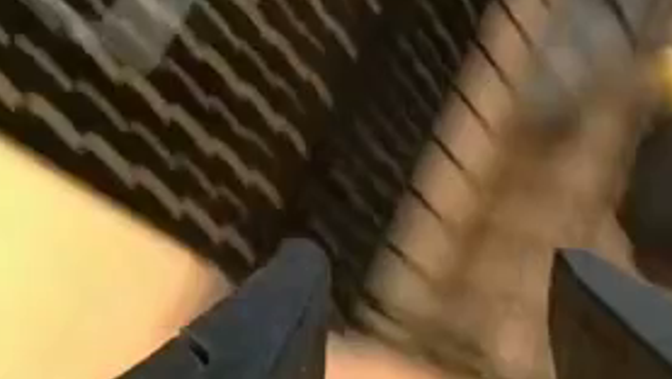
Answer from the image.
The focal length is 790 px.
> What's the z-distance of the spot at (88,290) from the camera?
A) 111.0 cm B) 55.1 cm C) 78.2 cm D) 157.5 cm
B)
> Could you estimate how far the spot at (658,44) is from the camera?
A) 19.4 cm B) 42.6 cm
B)
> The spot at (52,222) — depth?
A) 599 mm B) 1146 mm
A)
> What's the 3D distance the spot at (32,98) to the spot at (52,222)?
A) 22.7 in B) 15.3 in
B)
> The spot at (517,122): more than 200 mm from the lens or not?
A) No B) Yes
B)
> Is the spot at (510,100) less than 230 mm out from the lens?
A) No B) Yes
A)
